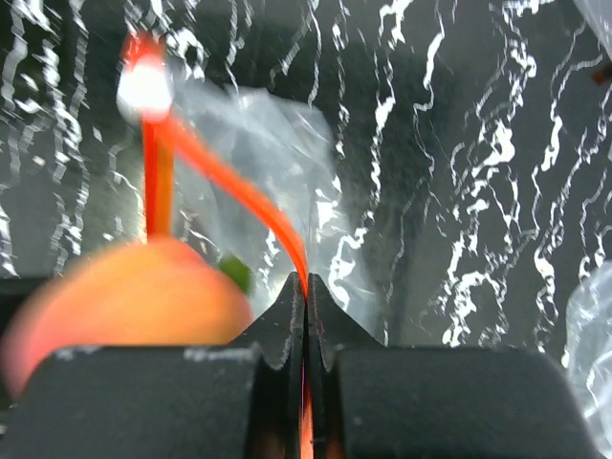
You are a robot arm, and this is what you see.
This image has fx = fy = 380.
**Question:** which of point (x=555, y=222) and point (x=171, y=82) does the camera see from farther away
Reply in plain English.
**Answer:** That's point (x=555, y=222).

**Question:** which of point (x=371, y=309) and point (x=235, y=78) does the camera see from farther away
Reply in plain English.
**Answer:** That's point (x=371, y=309).

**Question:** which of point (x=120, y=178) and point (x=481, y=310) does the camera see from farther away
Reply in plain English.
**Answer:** That's point (x=481, y=310).

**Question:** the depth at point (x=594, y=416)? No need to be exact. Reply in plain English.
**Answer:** Point (x=594, y=416) sits about 398 mm away.

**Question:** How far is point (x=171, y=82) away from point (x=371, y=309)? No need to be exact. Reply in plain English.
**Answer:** Roughly 293 mm.

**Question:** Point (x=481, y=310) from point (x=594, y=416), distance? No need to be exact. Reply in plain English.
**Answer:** Approximately 165 mm.

